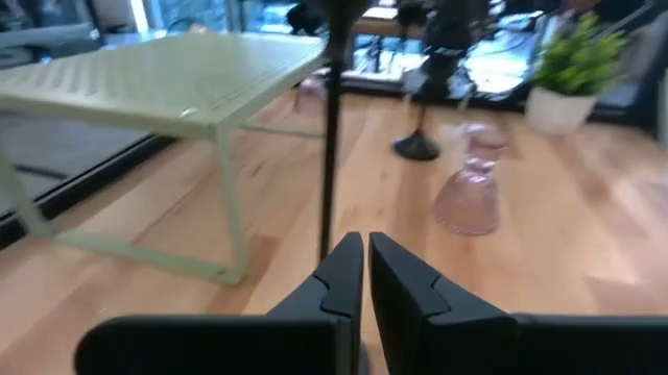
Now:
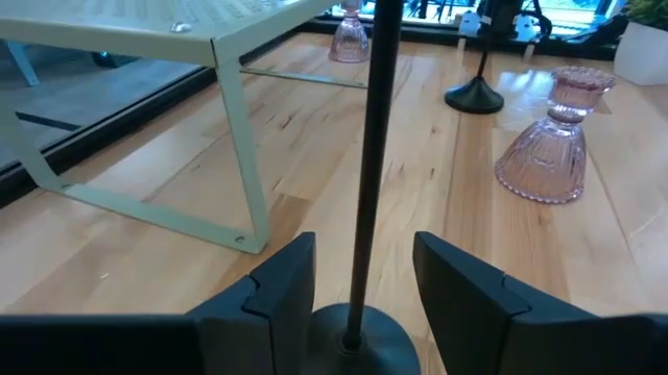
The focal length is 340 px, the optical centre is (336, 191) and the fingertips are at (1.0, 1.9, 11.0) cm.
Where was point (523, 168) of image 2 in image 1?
[451, 207]
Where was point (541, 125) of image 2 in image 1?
[463, 172]
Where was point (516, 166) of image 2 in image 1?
[446, 206]
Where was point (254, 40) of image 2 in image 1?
[240, 115]
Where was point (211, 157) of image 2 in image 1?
[190, 203]
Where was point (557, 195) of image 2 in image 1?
[478, 228]
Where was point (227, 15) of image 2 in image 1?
[218, 98]
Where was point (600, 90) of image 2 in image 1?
[498, 148]
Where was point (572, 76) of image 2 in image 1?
[482, 137]
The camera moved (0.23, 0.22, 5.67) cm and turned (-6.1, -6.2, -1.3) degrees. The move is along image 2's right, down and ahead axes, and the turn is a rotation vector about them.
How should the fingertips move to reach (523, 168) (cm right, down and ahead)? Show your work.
Same point in image 1: (451, 207)
Lens distortion: small
With the camera's turn undone = (451, 207) rotated by (6.1, 6.2, 1.3) degrees = (494, 174)
Shift in x = 494 - 523 = -29 px
Pixels from centre = 494 - 336 = 158 px
Depth = (focal length * move right - pixels from centre * move ahead) / shift = (340 * 0.23 - 158 * 5.67) / (-29) = (78.2 - 895.86) / (-29) = -817.66 / (-29) = 28.2 cm
Right of the camera ~ 15.7 cm
Down from the camera ~ -2.0 cm
Offset = (right, down, depth) - fingertips = (15.7, -2.0, 28.2) - (1.0, 1.9, 11.0) = (14.7, -3.9, 17.2) cm
Would the fingertips close on that exact spot? no
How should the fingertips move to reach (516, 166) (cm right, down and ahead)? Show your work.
Same point in image 1: (446, 206)
Lens distortion: small
With the camera's turn undone = (446, 206) rotated by (6.1, 6.2, 1.3) degrees = (488, 173)
Shift in x = 488 - 516 = -28 px
Pixels from centre = 488 - 336 = 152 px
Depth = (focal length * move right - pixels from centre * move ahead) / shift = (340 * 0.23 - 152 * 5.67) / (-28) = (78.2 - 861.84) / (-28) = -783.64 / (-28) = 28.0 cm
Right of the camera ~ 15.0 cm
Down from the camera ~ -2.1 cm
Offset = (right, down, depth) - fingertips = (15.0, -2.1, 28.0) - (1.0, 1.9, 11.0) = (14.0, -4.0, 17.0) cm
Would the fingertips close on that exact spot? no
